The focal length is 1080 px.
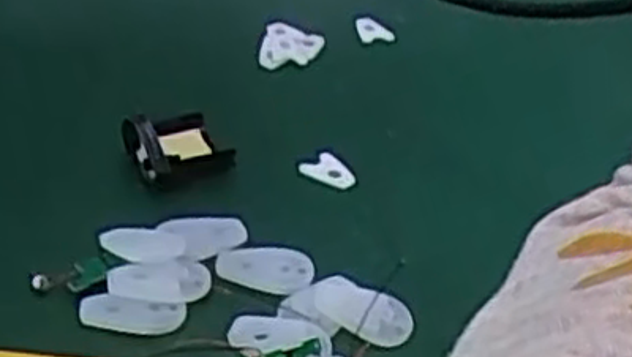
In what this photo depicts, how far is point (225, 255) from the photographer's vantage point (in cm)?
40.8

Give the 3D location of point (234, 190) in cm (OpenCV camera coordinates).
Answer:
(-3.3, 0.5, 43.8)

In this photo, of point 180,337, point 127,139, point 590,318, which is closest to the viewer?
point 590,318

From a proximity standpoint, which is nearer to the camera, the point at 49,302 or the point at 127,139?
the point at 49,302

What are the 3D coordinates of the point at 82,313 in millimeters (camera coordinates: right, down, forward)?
(-81, 47, 376)

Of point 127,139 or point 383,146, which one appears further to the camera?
point 383,146

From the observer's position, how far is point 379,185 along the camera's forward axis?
0.53 m

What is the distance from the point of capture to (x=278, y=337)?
0.38 meters

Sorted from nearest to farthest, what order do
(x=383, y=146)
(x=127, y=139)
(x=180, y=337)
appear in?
1. (x=180, y=337)
2. (x=127, y=139)
3. (x=383, y=146)

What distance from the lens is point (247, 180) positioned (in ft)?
1.46

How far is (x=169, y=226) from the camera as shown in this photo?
40.9cm

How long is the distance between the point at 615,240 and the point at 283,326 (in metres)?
0.13

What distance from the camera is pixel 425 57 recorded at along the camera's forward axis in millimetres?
584

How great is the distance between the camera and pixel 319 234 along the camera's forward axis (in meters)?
0.44

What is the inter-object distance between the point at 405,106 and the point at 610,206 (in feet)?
0.77

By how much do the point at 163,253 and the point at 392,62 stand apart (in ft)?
0.74

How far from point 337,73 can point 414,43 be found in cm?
6.0

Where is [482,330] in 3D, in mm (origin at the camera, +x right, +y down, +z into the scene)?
(48, 44, 307)

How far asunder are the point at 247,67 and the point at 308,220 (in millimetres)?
122

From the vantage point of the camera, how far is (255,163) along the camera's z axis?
455 mm

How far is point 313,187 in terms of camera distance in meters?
0.46

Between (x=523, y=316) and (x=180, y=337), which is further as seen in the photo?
(x=180, y=337)
